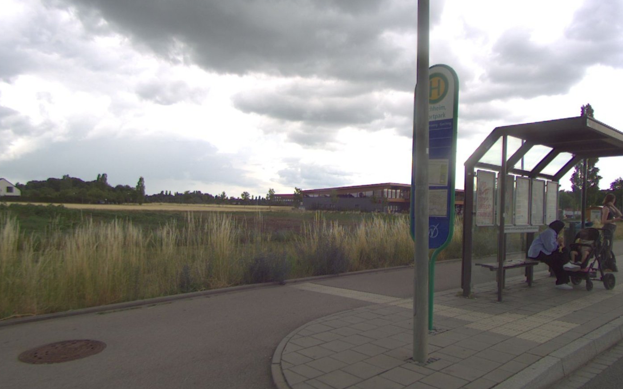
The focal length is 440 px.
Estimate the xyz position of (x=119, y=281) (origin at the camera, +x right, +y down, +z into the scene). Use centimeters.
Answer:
(-296, 129, 663)

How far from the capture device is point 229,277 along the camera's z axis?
27.0 ft

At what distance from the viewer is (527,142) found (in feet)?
25.3

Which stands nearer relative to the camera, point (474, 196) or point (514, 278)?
point (474, 196)

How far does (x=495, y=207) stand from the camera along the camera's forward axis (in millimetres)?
7490

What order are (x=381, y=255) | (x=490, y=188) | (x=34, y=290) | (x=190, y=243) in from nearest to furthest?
(x=34, y=290) → (x=490, y=188) → (x=190, y=243) → (x=381, y=255)

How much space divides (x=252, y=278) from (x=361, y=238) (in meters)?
3.21

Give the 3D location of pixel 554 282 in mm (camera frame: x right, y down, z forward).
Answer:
(4429, 1569, 8209)

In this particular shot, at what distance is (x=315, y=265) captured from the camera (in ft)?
30.7

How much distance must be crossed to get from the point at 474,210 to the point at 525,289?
70.2 inches

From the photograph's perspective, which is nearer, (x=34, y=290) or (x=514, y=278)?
(x=34, y=290)

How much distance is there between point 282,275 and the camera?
320 inches

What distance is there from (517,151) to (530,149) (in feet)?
0.75

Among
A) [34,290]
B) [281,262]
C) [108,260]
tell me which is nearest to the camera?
[34,290]

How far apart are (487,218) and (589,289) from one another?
2265mm

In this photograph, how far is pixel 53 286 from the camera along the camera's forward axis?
6212mm

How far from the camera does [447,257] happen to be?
12611mm

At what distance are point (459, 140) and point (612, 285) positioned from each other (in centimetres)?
518

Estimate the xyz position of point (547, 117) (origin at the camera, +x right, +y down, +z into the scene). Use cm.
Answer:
(330, -103, 638)

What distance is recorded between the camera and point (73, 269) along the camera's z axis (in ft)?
22.0

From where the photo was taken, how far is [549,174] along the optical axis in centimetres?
953

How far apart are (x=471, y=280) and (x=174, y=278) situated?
558cm

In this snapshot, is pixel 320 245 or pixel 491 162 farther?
pixel 320 245
